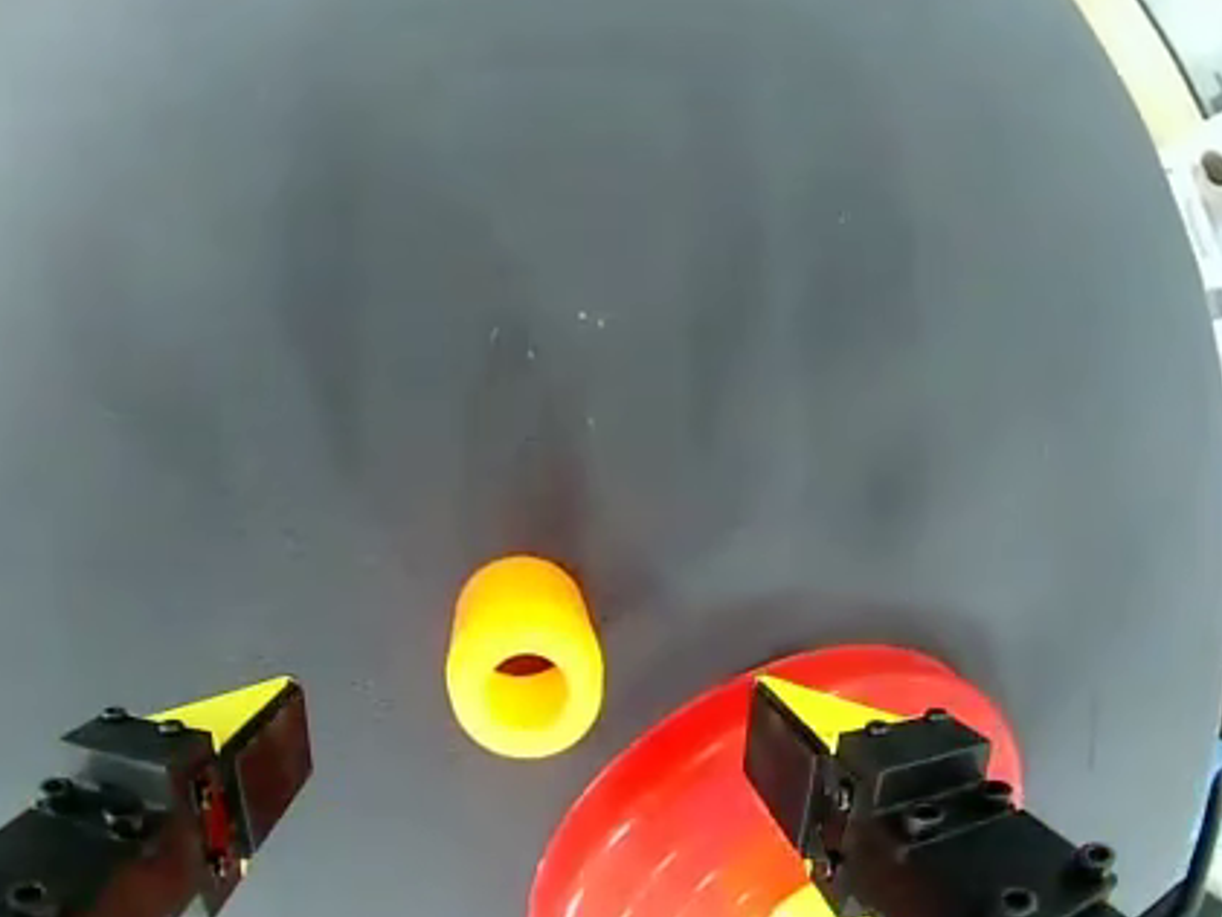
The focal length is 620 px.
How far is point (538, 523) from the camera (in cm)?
15.0
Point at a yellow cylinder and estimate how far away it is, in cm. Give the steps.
Pixel: (521, 645)
Opposite edges: (448, 655), (602, 655)
Size in pixels = 602 - 448 = 154 px
Actual size ~ 2.6 cm
Depth = focal length * actual size / size in pixels = 620 * 2.6 / 154 = 10.5 cm
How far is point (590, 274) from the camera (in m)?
0.151
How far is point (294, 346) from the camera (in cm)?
14.7
